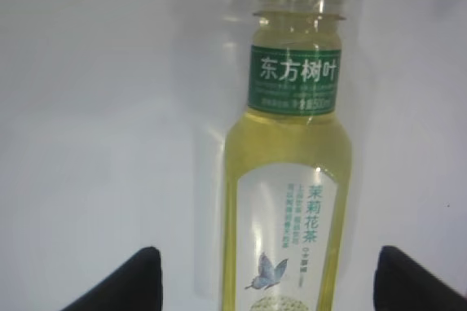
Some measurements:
lateral correction for the white cap	3.1 cm to the right
the bottle lateral offset from the fingertips	0.9 cm to the right
forward gap from the fingertips along the tool axis to the bottle	5.9 cm
EE-frame vertical error the white cap	7.8 cm up
end effector approach distance the white cap	11.8 cm
the bottle vertical misalignment, end effector frame	2.1 cm up
